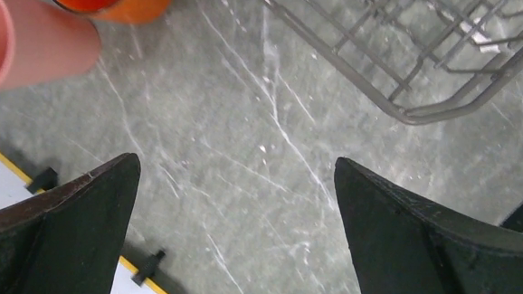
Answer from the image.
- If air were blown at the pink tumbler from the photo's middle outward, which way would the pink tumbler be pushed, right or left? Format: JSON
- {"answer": "left"}
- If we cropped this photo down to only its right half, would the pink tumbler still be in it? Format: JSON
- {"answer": "no"}
